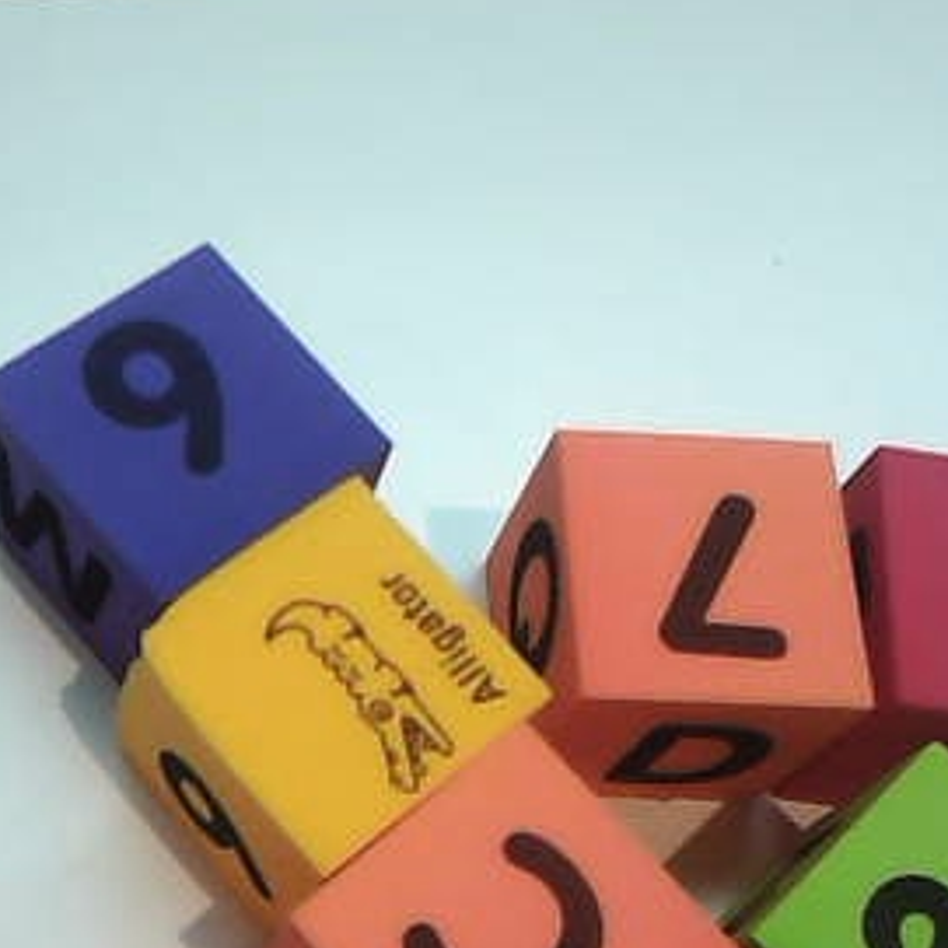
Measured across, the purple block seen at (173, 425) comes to seven centimetres.
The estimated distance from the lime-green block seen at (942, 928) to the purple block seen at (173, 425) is fifteen centimetres.
